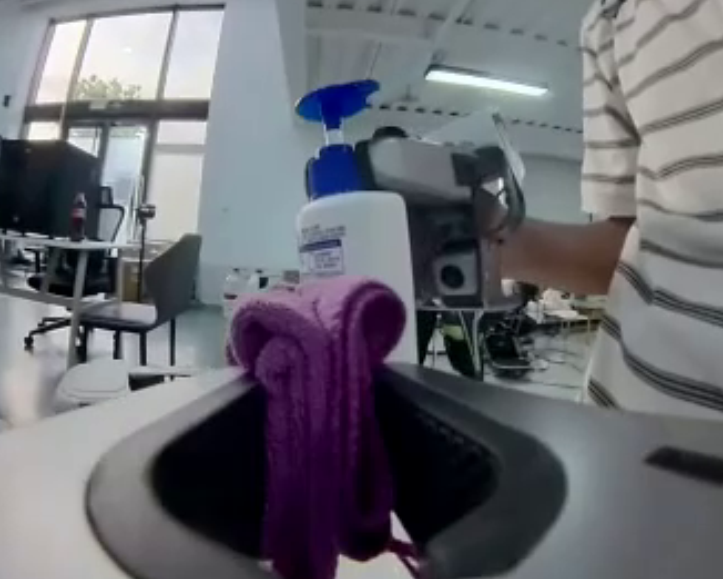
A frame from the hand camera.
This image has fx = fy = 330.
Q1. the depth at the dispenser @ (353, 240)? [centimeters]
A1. I'd say 13.4 centimeters.

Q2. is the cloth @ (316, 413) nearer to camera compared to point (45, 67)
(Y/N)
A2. Y

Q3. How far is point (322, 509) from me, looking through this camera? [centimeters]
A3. About 9.3 centimeters from the camera.

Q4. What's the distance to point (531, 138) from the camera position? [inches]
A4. Roughly 151.2 inches from the viewpoint.

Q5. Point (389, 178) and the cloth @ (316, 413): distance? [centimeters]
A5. Roughly 10.5 centimeters in a straight line.

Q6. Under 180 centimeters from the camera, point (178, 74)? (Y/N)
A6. N

